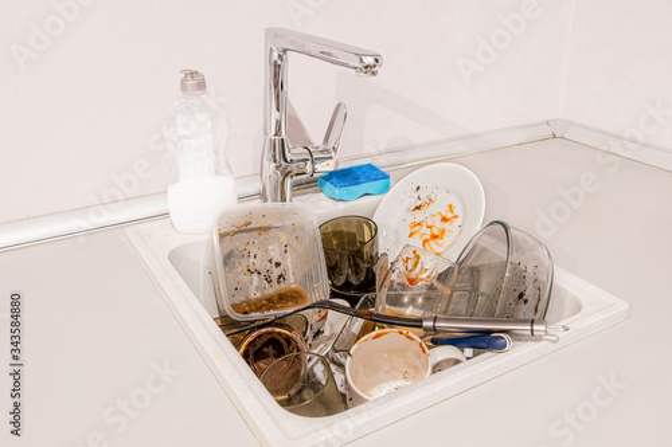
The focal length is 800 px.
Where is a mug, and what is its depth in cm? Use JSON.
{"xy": [391, 363], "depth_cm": 84.2}
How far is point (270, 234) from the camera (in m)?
0.949
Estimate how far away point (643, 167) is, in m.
1.222
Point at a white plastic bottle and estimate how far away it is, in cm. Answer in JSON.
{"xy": [198, 159], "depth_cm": 95.9}
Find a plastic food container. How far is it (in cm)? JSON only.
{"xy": [268, 261], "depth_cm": 94.0}
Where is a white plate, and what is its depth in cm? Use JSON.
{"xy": [432, 211], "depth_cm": 105.9}
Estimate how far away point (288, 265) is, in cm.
94.4
